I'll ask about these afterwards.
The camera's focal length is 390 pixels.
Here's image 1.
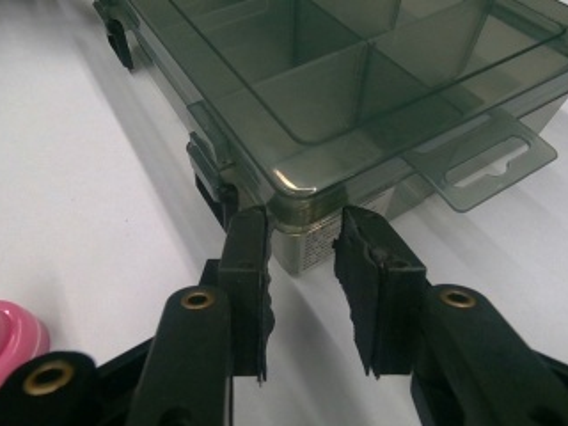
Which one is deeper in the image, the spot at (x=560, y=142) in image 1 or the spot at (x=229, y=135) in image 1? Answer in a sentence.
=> The spot at (x=560, y=142) in image 1, it's more distant.
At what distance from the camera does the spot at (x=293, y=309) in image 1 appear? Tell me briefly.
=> Roughly 12.5 centimeters from the viewpoint.
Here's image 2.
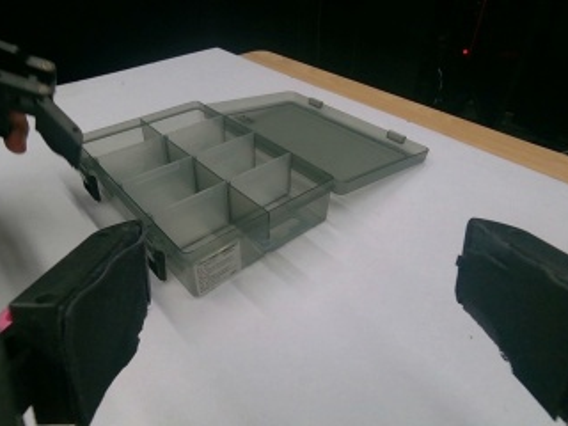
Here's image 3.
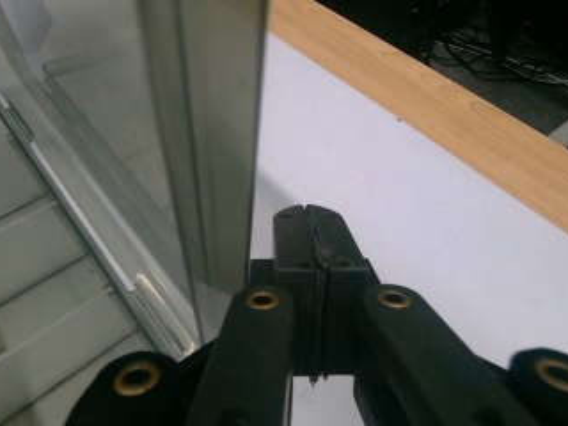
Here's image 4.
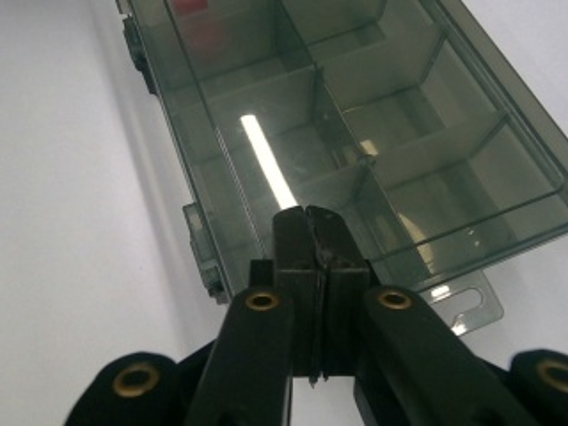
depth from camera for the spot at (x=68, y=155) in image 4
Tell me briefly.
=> About 19.2 centimeters.
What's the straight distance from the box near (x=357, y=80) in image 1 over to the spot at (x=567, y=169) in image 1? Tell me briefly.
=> Straight line: 10.1 centimeters.
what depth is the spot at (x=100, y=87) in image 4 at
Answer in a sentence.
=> The depth is 20.7 centimeters.
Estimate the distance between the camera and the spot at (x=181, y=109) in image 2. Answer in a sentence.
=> That's 39.1 centimeters.
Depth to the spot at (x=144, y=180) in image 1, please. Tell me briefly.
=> Approximately 15.6 centimeters.
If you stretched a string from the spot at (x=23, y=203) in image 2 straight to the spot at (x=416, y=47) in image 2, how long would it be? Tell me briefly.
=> Looks like 151.2 centimeters.
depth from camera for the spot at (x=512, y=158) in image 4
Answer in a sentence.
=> The camera is 16.3 centimeters from the spot at (x=512, y=158) in image 4.
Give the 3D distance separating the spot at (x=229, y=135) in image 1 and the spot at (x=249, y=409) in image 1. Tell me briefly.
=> Around 7.7 centimeters, point to point.
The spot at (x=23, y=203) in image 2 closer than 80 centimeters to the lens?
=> Yes.
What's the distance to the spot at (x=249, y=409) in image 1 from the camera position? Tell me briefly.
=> 10.8 centimeters, roughly.
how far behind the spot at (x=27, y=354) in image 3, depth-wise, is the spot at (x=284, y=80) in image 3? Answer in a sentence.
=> The spot at (x=284, y=80) in image 3 sits 15.4 centimeters further back.
